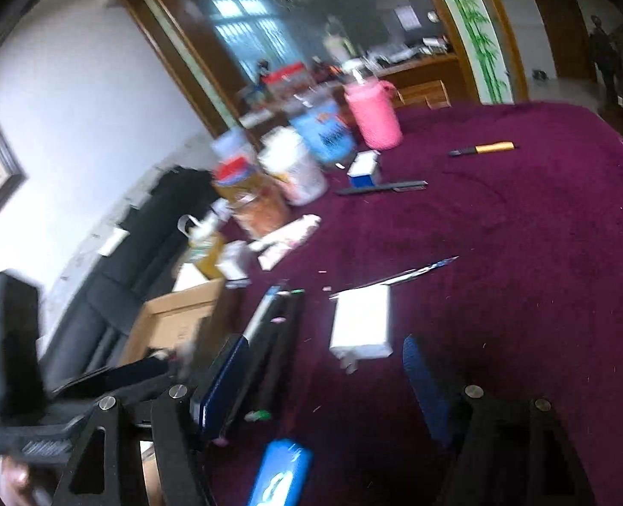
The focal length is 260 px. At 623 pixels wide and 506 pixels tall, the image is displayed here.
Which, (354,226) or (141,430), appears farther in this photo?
(354,226)

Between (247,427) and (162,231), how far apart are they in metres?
1.255

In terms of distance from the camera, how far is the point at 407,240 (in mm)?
282

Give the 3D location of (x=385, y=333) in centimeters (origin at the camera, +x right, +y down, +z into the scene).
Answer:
(5.7, 6.2, 19.0)

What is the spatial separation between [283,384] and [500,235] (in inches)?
10.36

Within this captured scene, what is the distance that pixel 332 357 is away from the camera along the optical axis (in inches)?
8.74

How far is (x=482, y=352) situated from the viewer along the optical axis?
159 mm

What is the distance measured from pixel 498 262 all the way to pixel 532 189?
0.137m

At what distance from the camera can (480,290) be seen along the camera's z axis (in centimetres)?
19.5

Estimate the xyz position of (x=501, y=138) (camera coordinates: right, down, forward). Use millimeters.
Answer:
(323, -206, 337)

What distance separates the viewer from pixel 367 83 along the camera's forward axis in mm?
399

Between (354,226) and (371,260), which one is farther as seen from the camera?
(354,226)

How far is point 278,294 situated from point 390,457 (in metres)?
0.212

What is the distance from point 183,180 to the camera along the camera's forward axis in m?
1.357

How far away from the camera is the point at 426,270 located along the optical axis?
9.36 inches

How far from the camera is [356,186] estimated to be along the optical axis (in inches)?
15.44

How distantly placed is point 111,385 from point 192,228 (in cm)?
101.3

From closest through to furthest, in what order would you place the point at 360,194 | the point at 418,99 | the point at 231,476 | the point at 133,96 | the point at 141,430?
the point at 141,430
the point at 231,476
the point at 360,194
the point at 418,99
the point at 133,96

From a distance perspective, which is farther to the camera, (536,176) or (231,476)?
(536,176)

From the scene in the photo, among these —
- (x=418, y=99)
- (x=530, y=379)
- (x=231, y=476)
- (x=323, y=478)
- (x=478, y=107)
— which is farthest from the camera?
(x=418, y=99)

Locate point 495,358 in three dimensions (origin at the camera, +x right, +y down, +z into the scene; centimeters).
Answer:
(13.6, 7.6, 14.9)

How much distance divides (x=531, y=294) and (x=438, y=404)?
17.9cm

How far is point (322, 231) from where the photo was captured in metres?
0.371
